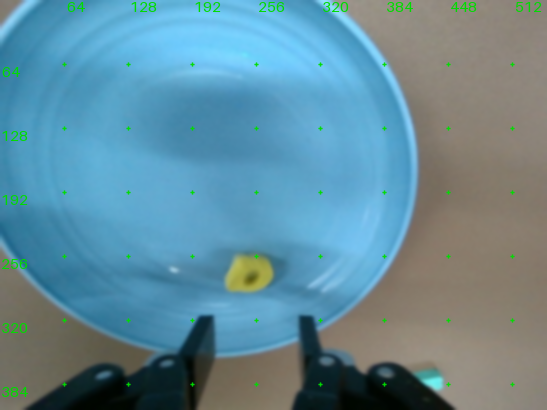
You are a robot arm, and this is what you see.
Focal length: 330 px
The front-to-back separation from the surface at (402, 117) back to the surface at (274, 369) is 11 cm.
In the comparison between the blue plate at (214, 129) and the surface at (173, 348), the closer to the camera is the blue plate at (214, 129).
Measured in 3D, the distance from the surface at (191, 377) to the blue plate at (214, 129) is 11 cm.
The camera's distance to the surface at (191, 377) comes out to 12 cm.
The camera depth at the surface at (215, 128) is 16 cm.
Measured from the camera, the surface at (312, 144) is 17 cm away.
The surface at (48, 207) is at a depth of 17 cm.
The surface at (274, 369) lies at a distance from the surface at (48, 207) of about 19 cm.
